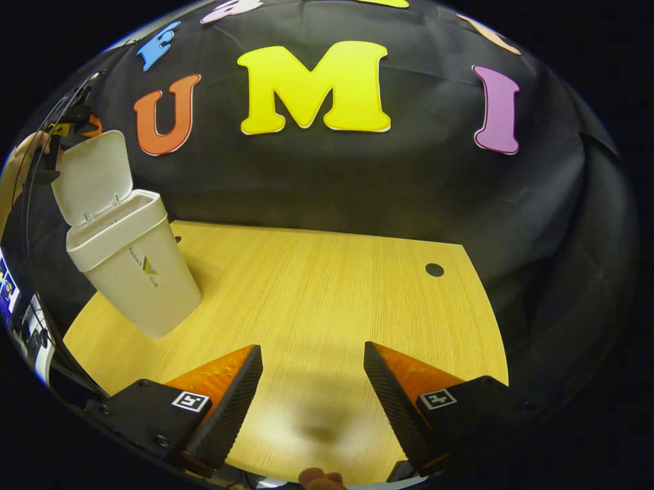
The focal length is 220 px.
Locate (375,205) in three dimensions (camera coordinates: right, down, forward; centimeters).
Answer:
(13.0, -12.1, 56.7)

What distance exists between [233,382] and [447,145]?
1.933ft

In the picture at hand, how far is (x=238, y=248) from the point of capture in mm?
609

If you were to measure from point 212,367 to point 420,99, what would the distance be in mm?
596

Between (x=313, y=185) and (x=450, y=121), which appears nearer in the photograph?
(x=450, y=121)

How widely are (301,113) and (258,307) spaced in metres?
0.510

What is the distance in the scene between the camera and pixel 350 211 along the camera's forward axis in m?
0.593

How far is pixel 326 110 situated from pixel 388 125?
0.475 ft

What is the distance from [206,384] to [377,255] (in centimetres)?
55.4

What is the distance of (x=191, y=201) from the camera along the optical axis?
0.621 metres

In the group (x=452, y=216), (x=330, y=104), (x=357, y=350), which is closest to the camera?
(x=357, y=350)

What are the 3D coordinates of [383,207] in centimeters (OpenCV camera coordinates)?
(15.5, -11.4, 56.9)

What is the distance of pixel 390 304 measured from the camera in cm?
44.8

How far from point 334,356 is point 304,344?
6.1 centimetres

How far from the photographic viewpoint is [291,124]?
440 mm

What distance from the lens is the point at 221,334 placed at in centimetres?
36.8

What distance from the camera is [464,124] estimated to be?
0.362 m

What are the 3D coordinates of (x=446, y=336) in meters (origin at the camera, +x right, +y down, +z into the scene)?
(0.252, 0.211, 0.365)

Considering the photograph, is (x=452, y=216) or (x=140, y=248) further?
(x=452, y=216)

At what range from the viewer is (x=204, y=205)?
2.065 ft

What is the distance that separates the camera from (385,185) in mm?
520

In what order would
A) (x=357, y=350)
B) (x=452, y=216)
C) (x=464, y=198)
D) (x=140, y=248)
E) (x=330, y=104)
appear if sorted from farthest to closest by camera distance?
1. (x=452, y=216)
2. (x=464, y=198)
3. (x=330, y=104)
4. (x=357, y=350)
5. (x=140, y=248)

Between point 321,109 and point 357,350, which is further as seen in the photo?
point 321,109
